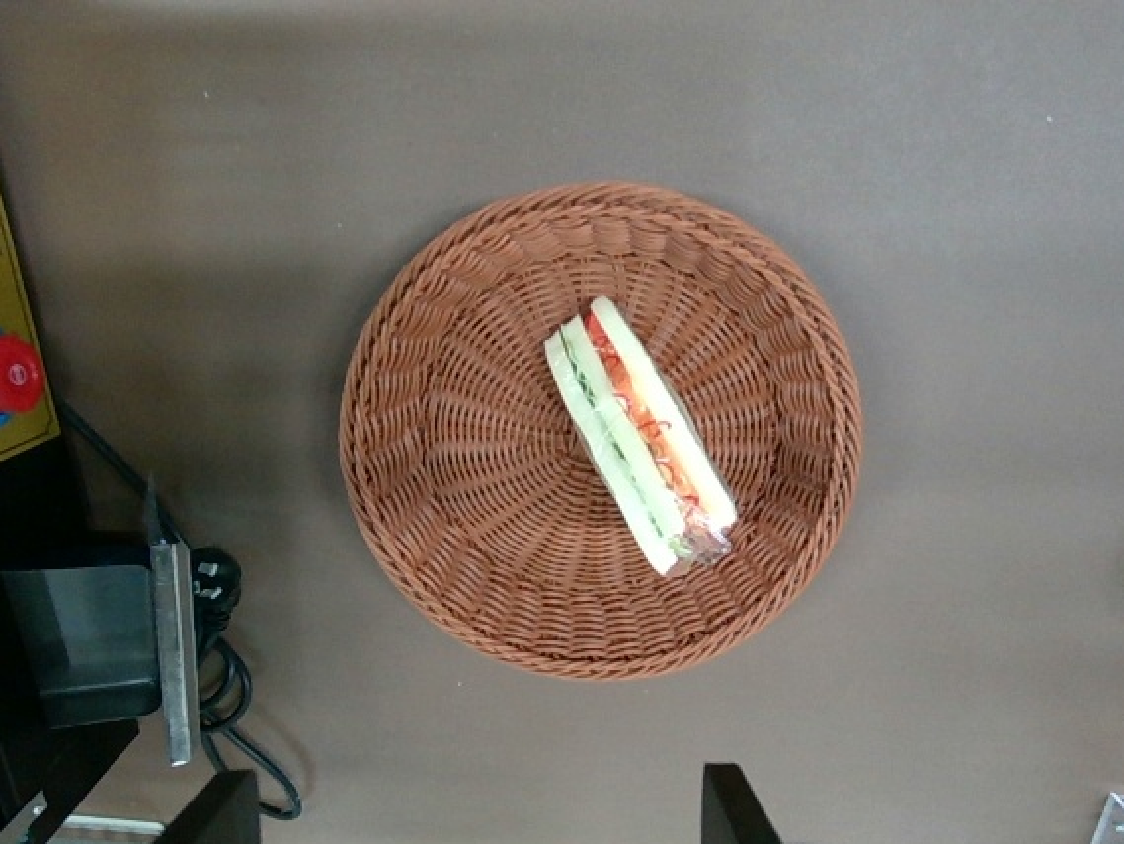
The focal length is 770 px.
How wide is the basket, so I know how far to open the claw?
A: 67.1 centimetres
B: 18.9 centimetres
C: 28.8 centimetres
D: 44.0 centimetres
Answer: C
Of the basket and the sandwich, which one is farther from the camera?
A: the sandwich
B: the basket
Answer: B
